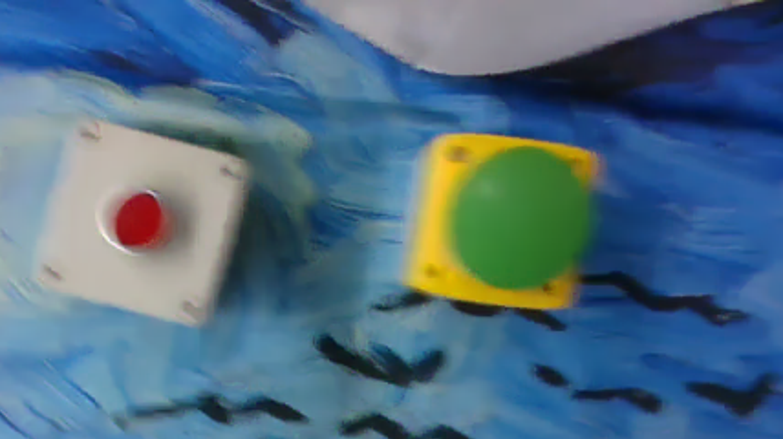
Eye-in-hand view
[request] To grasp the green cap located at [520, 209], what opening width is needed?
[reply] 6.0 centimeters, roughly.
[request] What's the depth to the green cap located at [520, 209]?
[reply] Around 34.7 centimeters.
